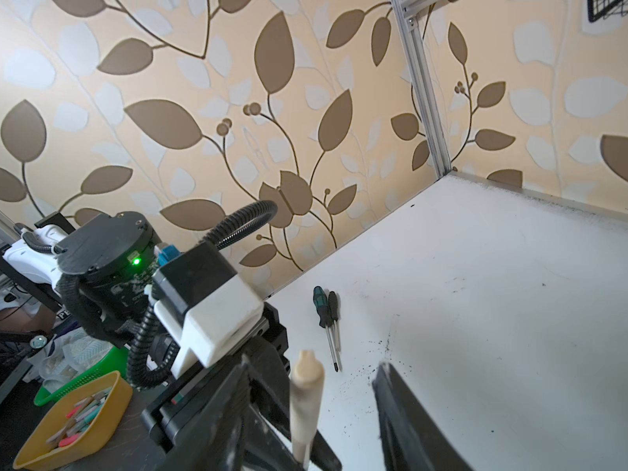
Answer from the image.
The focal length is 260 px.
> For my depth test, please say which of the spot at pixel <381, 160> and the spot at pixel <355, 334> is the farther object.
spot at pixel <381, 160>
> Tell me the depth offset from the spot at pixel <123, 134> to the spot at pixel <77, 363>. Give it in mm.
182
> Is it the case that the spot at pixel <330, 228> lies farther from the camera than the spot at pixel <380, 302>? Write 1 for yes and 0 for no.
1
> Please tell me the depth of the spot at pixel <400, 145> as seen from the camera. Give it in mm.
781
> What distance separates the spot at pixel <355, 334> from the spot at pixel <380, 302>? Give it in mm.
81
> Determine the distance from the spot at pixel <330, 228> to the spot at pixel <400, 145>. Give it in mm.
310
